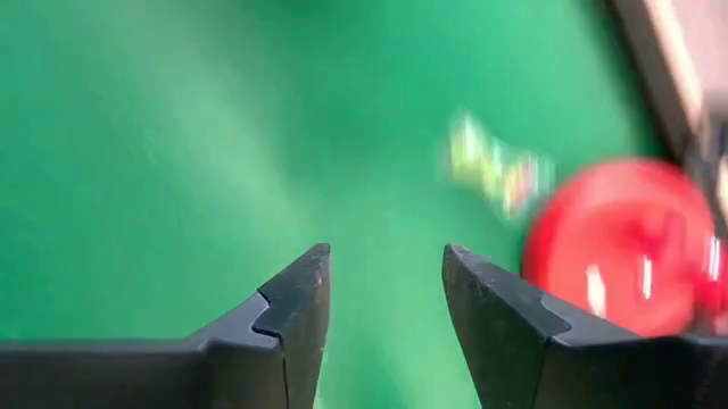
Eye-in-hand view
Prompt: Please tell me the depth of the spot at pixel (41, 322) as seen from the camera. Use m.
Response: 0.268

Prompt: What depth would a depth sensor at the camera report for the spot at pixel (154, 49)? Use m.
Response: 0.235

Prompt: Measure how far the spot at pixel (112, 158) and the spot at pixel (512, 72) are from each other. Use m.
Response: 0.283

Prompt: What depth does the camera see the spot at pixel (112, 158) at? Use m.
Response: 0.247

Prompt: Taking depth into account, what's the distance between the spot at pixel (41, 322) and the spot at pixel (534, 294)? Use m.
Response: 0.338

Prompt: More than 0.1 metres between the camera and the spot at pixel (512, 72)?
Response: yes

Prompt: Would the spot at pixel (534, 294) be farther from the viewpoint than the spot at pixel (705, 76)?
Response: no

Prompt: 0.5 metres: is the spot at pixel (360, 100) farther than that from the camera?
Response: no

